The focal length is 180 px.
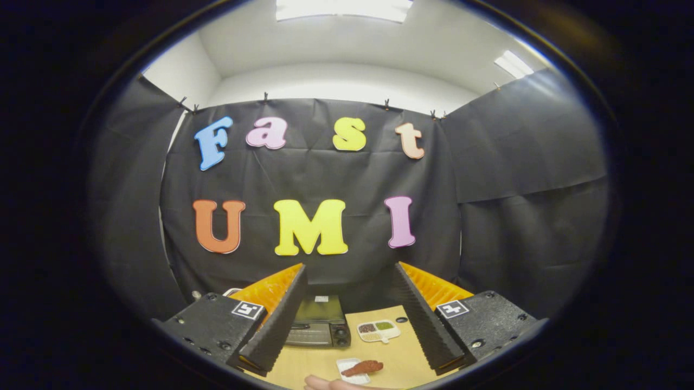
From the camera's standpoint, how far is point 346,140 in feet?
3.407

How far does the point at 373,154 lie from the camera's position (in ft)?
3.496

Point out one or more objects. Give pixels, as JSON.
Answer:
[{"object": "white divided dish", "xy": [378, 330]}, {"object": "small white tray", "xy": [345, 365]}, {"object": "small black toaster oven", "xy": [321, 322]}, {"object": "wooden table", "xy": [398, 357]}]

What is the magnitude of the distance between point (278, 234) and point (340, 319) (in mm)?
568

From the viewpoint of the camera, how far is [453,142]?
1.100 metres

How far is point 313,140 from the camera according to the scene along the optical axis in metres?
0.987

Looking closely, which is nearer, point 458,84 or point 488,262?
point 488,262

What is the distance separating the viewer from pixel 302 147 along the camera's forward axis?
96.2 cm

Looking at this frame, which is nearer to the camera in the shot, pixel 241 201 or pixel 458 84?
pixel 241 201

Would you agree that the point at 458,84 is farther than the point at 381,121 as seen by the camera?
Yes

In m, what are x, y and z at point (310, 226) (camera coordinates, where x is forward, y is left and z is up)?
(0.881, 0.216, -0.173)

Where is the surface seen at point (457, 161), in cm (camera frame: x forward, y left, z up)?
(108.6, -77.1, 30.3)

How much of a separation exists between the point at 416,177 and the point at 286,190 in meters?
0.809

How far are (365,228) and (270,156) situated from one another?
2.348 feet

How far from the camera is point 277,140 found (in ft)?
3.039

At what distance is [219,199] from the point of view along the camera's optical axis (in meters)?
0.780

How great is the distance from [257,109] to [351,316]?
1.491m

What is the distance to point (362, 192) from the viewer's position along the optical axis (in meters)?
0.991
